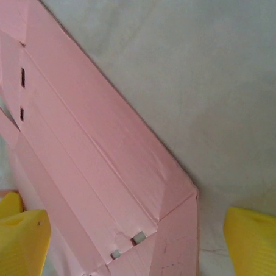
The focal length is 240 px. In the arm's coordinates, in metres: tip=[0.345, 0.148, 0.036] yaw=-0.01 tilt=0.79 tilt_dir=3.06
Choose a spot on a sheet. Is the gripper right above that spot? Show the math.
Sheet: at (80, 148)
Going straight down, the gripper lands at: (174, 192)
Gap right in the picture ≈ -0.075 m
Gap up in the picture ≈ -0.005 m (measured in the arm's xy plane; from this camera angle, the point appears above the landing spot)
Picture right, in the arm's axes = (cos(yaw), sin(yaw)) = (cos(-0.01), sin(-0.01)) = (1.000, -0.010)
Picture up, in the arm's axes = (-sin(yaw), cos(yaw)) = (0.010, 1.000)
Move = gap right × picture right + gap up × picture up = -0.075 × (1.000, -0.010) + (-0.005) × (0.010, 1.000) = (-0.075, -0.004) m
New position = tip + move = (0.345, 0.148) + (-0.075, -0.004) = (0.270, 0.144) m
Distance to move = √((-0.075)² + (-0.004)²) = 0.075 m
Lined up (within 0.02 m)? 0.075 ≥ 0.02, so no
